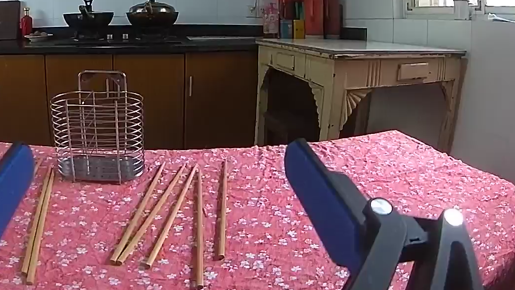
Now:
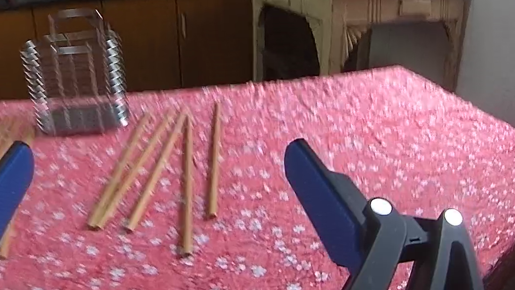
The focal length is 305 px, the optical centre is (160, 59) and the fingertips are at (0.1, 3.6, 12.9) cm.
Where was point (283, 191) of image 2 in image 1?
[282, 238]
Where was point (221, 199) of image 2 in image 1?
[228, 244]
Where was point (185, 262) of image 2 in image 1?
out of view
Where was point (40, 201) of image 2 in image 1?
[63, 238]
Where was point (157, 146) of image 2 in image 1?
[170, 197]
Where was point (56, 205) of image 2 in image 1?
[79, 242]
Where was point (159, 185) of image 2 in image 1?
[173, 230]
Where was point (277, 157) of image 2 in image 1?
[278, 210]
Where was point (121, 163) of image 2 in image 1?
[138, 210]
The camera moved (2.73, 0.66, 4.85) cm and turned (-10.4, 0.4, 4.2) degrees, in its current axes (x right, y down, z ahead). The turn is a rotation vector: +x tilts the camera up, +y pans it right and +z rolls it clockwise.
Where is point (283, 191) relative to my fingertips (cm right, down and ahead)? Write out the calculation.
Same point in image 1: (282, 238)
Lens distortion: too large to triangulate
Estimated depth ~ 27.5 cm
Right of the camera ~ 12.7 cm
Down from the camera ~ 13.5 cm
From the fingertips = (right, down, depth) - fingertips = (12.7, 13.5, 27.5) - (0.1, 3.6, 12.9) = (12.6, 9.9, 14.6) cm
Would the fingertips close on that exact spot? no
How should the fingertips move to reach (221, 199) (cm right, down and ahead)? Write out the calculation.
Same point in image 1: (228, 244)
Lens distortion: too large to triangulate
Estimated depth ~ 27.7 cm
Right of the camera ~ 6.1 cm
Down from the camera ~ 13.9 cm
From the fingertips = (right, down, depth) - fingertips = (6.1, 13.9, 27.7) - (0.1, 3.6, 12.9) = (6.0, 10.3, 14.8) cm
Would the fingertips close on that exact spot? no
